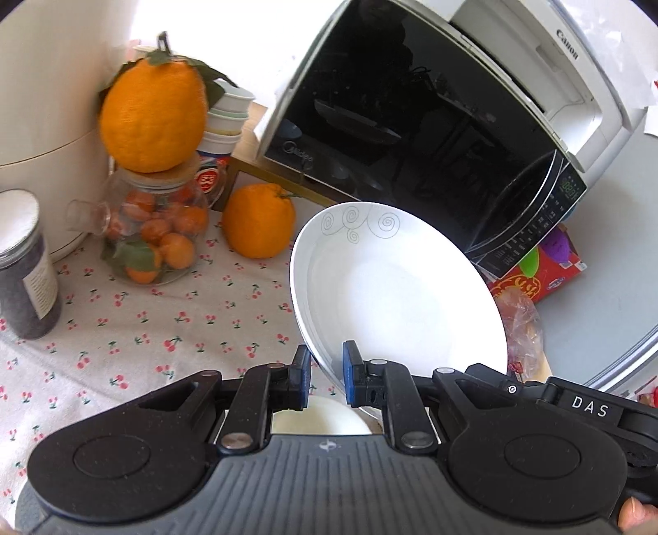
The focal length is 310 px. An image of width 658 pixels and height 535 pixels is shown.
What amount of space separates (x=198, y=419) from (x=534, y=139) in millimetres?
460

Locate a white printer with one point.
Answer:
(555, 50)

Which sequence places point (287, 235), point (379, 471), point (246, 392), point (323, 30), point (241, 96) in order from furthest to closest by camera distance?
point (287, 235) → point (241, 96) → point (323, 30) → point (246, 392) → point (379, 471)

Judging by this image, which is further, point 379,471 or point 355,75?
point 355,75

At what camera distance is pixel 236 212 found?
0.359 metres

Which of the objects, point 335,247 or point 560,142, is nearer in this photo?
point 335,247

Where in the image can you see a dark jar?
[22,272]

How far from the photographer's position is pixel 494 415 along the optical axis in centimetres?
6.3

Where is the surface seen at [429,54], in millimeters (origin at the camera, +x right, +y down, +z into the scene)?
(113, -246, 253)

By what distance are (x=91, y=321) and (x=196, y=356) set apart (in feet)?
0.380

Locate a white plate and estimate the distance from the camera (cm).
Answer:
(395, 296), 21.8 cm

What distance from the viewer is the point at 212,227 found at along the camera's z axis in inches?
15.37

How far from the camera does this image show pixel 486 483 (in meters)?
0.042

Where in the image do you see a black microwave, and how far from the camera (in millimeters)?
(411, 124), 317 millimeters

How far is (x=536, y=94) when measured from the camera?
0.319 meters

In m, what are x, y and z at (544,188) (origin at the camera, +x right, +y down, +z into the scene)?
(0.323, -0.135, 0.353)

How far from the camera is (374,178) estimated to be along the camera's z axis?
37.1cm

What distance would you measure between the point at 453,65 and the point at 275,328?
0.370 m

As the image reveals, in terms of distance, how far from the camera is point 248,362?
303mm

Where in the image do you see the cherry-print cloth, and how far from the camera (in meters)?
[164, 329], 0.271 meters

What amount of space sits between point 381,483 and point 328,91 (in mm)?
343

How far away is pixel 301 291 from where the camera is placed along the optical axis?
0.163 metres
